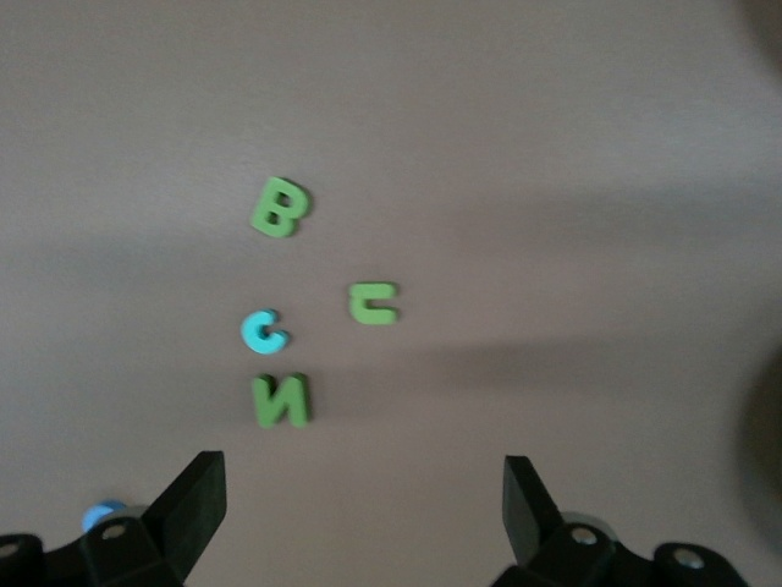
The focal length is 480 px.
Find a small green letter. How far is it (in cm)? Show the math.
Pixel: (284, 202)
Edges: (268, 235), (294, 184)
Size in the image = √((294 − 268)² + (235 − 184)²) = 57 px
Actual size ≈ 3.3 cm
Distance = focal length × actual size ÷ size in the image = 480 × 3.3 ÷ 57 = 27.8 cm
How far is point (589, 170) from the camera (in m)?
0.251
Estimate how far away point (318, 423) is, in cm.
29.5
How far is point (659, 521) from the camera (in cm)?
28.5
